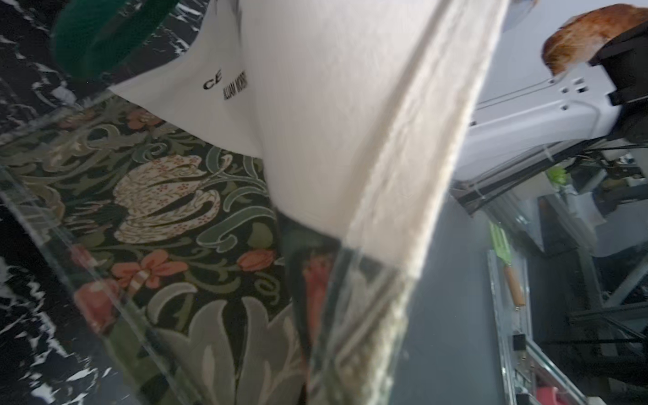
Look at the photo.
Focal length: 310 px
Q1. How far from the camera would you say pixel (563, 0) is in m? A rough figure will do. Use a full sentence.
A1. Pixel (563, 0) sits 0.46 meters from the camera.

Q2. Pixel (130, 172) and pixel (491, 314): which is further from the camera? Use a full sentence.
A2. Between pixel (130, 172) and pixel (491, 314), the greater distance from the camera belongs to pixel (491, 314).

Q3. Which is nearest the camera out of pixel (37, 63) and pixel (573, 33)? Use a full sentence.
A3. Looking at pixel (37, 63) and pixel (573, 33), the camera sits closer to pixel (37, 63).

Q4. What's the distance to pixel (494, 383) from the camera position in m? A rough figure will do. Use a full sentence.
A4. Seen from the camera, pixel (494, 383) lies at a depth of 0.53 meters.

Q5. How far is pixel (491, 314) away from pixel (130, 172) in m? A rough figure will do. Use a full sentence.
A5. Going straight from pixel (491, 314) to pixel (130, 172) covers 0.66 meters.

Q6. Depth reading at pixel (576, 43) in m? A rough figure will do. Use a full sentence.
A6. The depth at pixel (576, 43) is 0.47 meters.

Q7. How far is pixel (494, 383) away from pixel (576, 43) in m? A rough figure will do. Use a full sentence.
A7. A string stretched from pixel (494, 383) to pixel (576, 43) would measure 0.55 meters.

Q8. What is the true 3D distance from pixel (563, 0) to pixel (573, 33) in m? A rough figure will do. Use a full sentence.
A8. The 3D distance between pixel (563, 0) and pixel (573, 33) comes to 0.05 meters.

